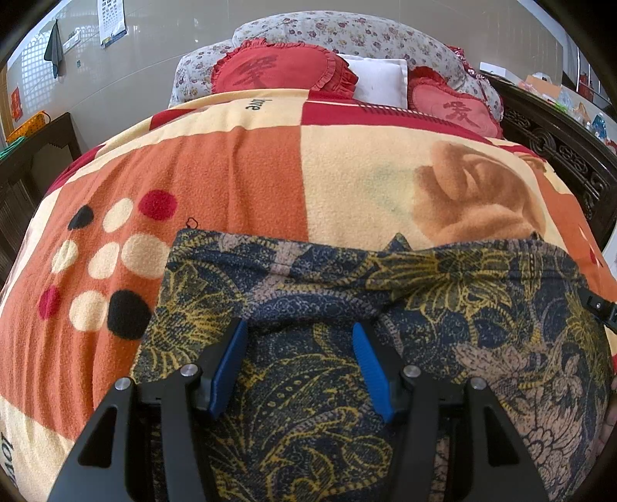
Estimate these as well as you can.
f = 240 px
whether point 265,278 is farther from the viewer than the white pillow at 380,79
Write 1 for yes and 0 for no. 0
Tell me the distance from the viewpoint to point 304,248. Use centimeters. 12.0
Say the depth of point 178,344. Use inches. 3.8
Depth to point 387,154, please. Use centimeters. 15.8
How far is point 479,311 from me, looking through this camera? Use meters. 0.101
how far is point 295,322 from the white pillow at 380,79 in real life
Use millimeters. 714
